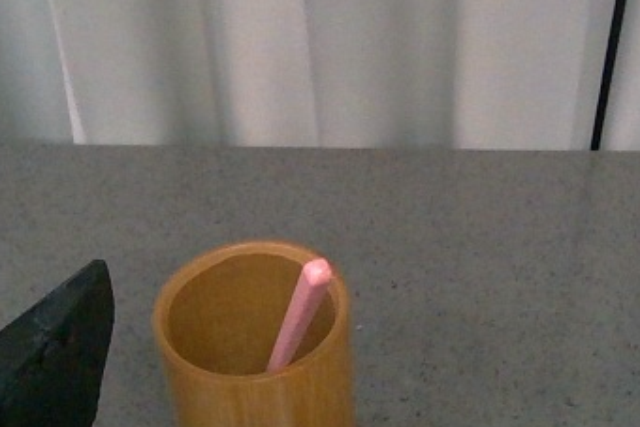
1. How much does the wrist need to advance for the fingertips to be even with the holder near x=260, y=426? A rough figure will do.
~0.11 m
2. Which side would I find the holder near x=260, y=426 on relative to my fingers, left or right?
left
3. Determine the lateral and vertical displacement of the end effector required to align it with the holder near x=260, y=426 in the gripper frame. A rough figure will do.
left: 0.04 m / down: 0.17 m
